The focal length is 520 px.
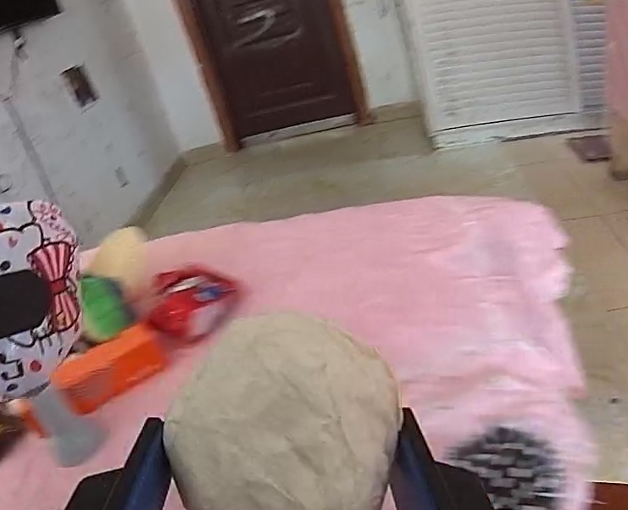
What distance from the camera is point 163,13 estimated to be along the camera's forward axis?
2692 millimetres

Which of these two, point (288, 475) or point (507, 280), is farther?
point (507, 280)

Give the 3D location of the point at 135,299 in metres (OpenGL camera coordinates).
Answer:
(-0.127, -0.031, -0.353)

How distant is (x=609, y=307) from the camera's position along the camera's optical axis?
4.171 feet

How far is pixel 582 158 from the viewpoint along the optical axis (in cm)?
201.5

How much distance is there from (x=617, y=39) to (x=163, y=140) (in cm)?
240.0

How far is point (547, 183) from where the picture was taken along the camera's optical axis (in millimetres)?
1922

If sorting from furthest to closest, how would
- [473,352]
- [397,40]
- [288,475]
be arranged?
[397,40] → [473,352] → [288,475]

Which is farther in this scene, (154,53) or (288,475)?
(154,53)

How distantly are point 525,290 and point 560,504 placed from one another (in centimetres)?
14.4

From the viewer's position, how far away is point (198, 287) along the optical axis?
12.52 inches

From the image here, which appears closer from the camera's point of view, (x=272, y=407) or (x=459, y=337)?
(x=272, y=407)

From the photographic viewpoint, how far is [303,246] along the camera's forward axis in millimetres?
368

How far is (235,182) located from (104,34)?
1.064m

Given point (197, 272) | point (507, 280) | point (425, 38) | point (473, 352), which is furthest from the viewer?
point (425, 38)

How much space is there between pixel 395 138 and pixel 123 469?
2713 millimetres

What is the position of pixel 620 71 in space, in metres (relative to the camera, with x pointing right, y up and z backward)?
(1.099, 0.672, -1.544)

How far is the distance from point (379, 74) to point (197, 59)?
3.426 feet

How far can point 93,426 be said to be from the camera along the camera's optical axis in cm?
25.7

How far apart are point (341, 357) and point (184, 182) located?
2.904m

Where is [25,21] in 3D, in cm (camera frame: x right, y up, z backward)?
(-109.2, 93.7, -164.6)

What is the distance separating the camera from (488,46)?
216.7cm

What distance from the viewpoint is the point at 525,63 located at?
7.167 feet
